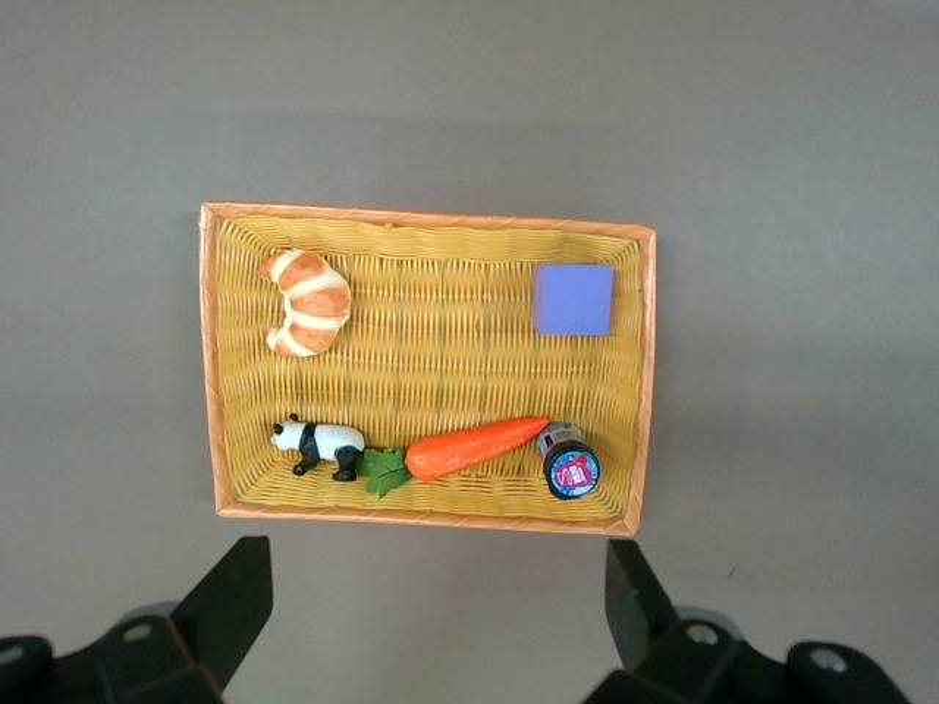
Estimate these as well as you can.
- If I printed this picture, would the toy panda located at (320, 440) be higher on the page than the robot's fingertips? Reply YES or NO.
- YES.
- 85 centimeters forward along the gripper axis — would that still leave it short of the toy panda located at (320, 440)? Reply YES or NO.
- NO.
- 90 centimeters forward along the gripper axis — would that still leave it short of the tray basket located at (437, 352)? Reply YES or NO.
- NO.
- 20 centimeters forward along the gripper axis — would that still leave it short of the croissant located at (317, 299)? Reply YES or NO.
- YES.
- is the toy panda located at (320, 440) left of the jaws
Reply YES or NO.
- YES.
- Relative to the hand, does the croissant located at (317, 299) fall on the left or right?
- Left.
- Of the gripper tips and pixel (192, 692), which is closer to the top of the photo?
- The gripper tips.
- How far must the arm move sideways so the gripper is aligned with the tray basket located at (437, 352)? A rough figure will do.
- Left by 0.03 meters.
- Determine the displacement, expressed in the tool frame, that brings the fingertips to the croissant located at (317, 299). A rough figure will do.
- Left by 0.13 meters, up by 0.08 meters, forward by 0.35 meters.
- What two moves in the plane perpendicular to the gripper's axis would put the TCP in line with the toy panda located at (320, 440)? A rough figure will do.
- Left by 0.14 meters, down by 0.05 meters.
